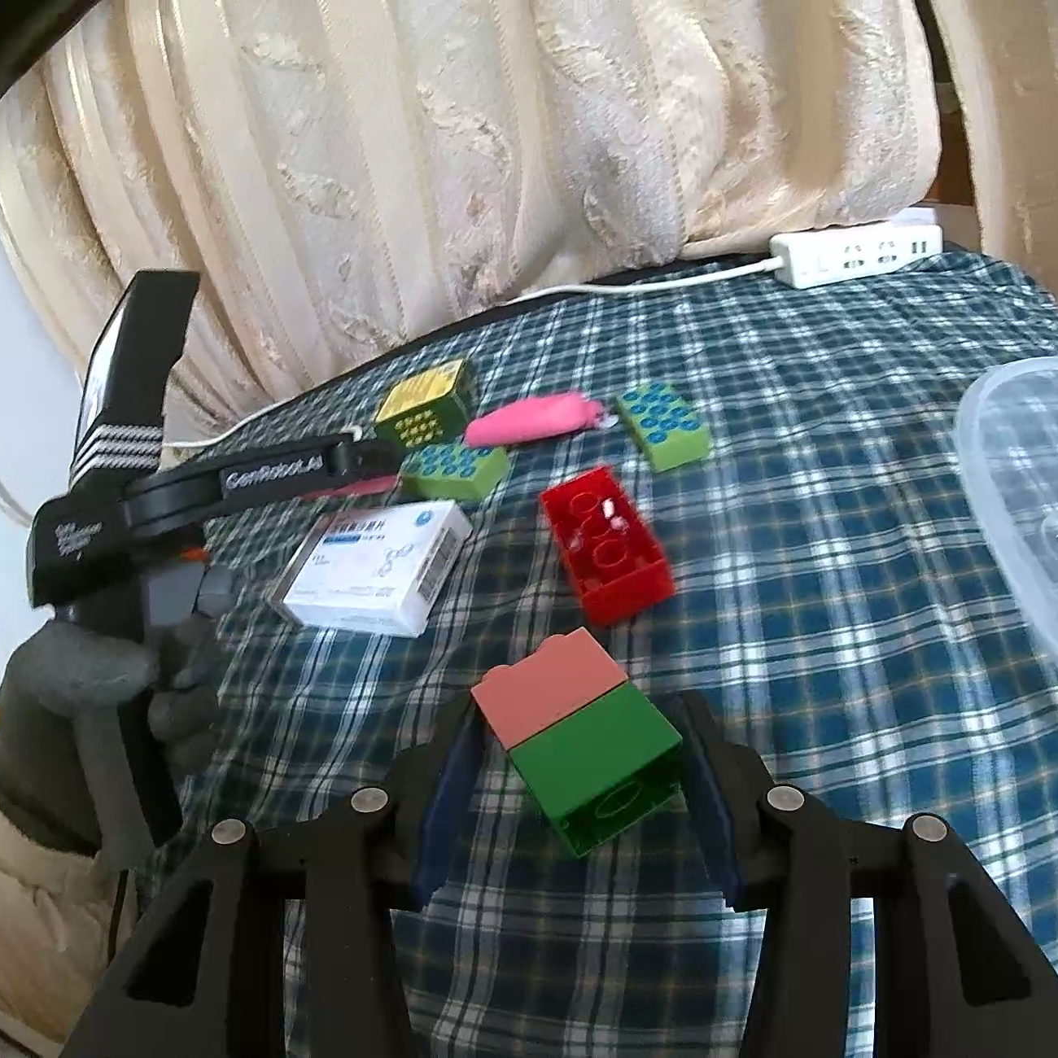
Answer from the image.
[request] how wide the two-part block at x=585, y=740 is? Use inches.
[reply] approx. 1.2 inches
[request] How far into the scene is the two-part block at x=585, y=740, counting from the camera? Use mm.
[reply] approx. 99 millimetres
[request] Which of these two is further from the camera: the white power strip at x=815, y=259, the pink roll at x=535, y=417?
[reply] the white power strip
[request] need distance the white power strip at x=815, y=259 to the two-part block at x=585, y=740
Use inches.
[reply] approx. 16.2 inches
